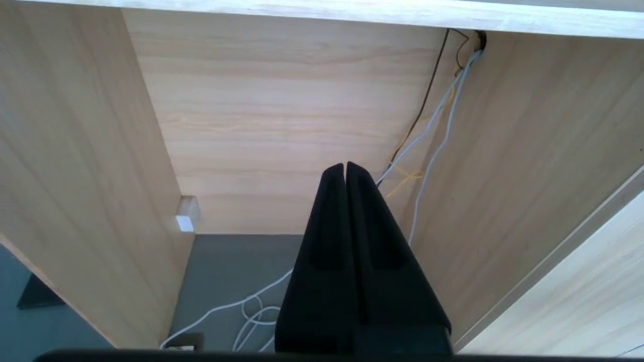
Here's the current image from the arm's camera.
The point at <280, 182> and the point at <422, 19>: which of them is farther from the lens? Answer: the point at <280, 182>
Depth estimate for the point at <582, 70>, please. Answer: about 19.1 inches
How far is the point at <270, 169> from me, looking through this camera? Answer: about 39.7 inches
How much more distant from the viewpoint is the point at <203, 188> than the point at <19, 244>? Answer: about 23.0 inches
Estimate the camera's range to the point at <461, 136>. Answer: about 31.3 inches
